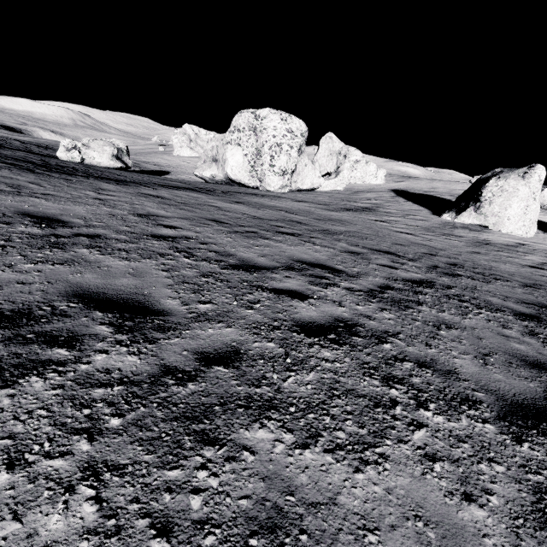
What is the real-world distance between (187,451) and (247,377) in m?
0.79

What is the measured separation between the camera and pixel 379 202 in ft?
87.5

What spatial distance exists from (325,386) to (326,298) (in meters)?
2.09

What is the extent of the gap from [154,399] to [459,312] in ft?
17.4

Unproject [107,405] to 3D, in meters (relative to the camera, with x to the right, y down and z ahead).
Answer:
(-1.15, 0.91, 1.89)

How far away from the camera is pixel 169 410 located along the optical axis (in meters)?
1.94

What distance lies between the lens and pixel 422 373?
9.76ft

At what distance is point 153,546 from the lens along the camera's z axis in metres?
1.26

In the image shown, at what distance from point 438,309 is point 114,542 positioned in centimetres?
530

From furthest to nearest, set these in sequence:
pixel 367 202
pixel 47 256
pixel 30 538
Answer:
pixel 367 202
pixel 47 256
pixel 30 538

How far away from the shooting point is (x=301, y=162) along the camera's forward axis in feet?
93.0

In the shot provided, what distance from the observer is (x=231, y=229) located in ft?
25.8

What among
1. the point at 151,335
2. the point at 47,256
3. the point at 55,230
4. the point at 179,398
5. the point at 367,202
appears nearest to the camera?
the point at 179,398

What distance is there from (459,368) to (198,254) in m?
4.43

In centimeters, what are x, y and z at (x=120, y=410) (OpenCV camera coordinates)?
(-104, 94, 187)

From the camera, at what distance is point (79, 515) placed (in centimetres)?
131

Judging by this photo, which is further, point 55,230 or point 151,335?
point 55,230

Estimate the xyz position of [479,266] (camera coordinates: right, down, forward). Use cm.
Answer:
(758, -27, 1004)

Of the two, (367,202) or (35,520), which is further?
(367,202)

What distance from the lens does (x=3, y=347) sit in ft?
7.23

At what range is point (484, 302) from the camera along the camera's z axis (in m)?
6.02

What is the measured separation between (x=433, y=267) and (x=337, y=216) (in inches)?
328

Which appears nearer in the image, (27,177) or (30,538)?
(30,538)
